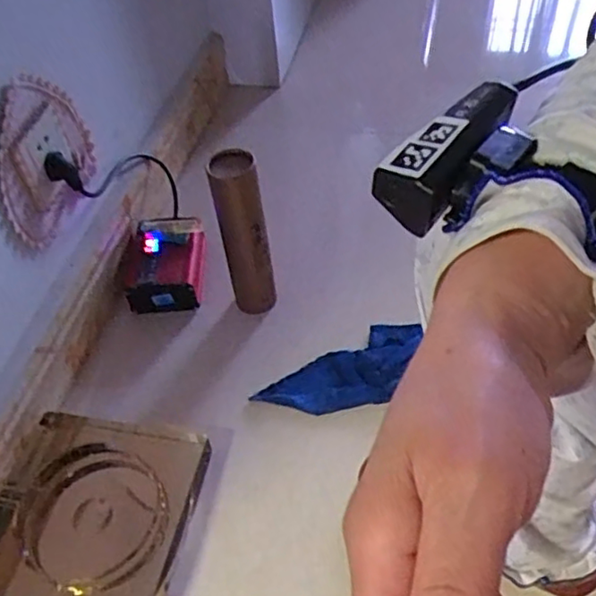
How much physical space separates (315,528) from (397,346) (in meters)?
0.24

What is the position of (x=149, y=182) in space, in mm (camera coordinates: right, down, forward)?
(-224, -176, 951)

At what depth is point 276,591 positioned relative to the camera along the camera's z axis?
0.61 metres

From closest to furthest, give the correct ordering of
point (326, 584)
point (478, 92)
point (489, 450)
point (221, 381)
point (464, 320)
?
1. point (489, 450)
2. point (464, 320)
3. point (478, 92)
4. point (326, 584)
5. point (221, 381)

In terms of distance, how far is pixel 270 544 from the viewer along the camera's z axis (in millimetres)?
637

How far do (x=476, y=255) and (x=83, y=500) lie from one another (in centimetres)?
59.3

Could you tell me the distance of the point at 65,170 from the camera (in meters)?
0.74

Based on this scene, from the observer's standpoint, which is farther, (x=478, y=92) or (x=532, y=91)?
(x=532, y=91)

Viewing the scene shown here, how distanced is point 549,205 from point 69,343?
654mm

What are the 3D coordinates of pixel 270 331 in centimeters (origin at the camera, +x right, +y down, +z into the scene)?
(-3.6, 4.4, 82.1)

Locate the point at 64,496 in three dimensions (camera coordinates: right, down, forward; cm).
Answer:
(-25.5, 21.7, 68.8)

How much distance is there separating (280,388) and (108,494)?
225 mm

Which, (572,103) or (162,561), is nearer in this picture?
(572,103)

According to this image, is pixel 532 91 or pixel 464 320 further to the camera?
pixel 532 91

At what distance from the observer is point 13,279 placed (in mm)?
683

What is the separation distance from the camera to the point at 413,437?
0.577 feet

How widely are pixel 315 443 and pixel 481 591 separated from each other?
0.56 meters

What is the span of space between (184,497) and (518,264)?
55.1 cm

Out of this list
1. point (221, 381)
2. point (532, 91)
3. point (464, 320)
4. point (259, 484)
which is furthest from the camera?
point (221, 381)

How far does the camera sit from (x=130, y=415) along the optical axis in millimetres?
742

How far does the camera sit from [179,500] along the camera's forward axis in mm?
679

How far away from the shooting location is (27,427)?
2.288 ft

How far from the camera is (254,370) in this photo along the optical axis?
781 mm
